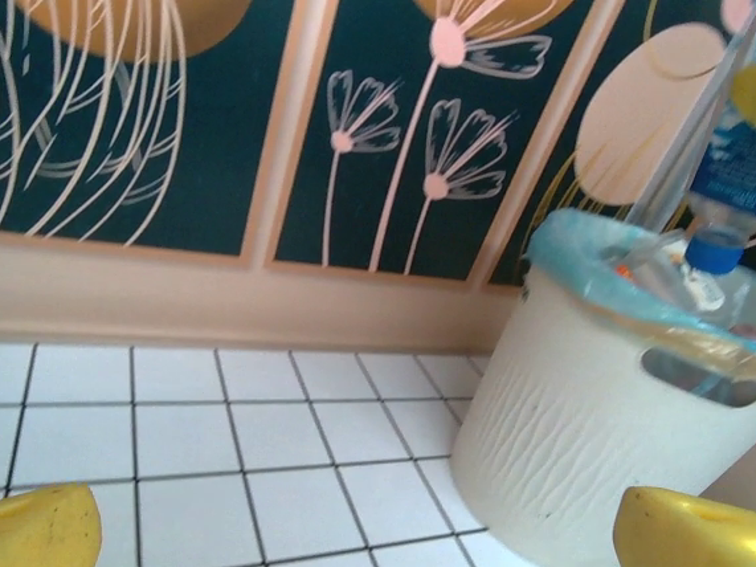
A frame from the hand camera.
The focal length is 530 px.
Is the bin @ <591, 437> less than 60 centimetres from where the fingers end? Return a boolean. true
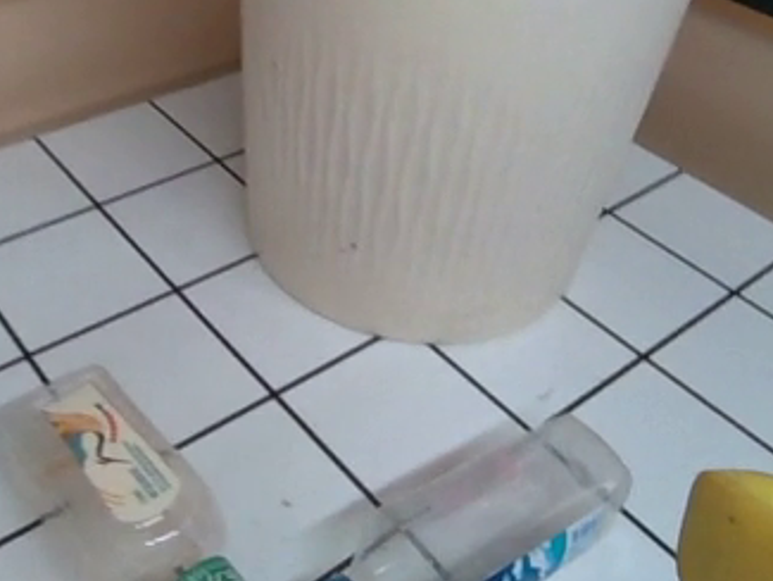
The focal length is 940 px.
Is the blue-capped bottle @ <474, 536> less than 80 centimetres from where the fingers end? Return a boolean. true
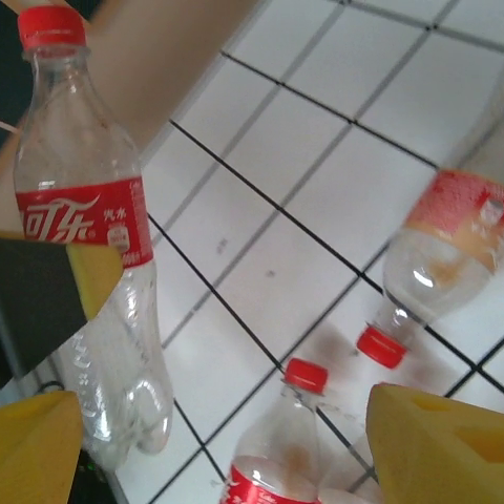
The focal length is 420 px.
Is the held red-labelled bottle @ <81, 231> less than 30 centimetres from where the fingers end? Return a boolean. true
